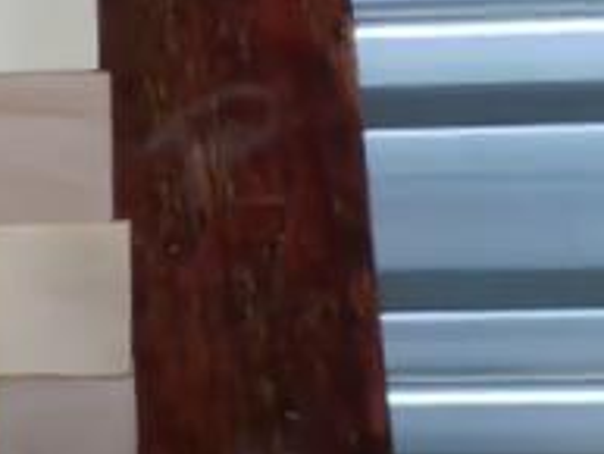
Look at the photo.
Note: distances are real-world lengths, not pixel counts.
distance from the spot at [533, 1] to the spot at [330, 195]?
approx 6.0 centimeters
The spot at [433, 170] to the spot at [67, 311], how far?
Just about 8.9 centimeters.
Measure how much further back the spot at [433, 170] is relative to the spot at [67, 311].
Roughly 4.2 centimeters farther from the camera.
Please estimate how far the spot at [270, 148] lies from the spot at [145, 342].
Best guess: 5.0 centimeters.
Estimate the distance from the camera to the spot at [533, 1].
Roughly 31.5 centimeters.
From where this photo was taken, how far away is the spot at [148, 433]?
Maybe 30.5 centimeters.
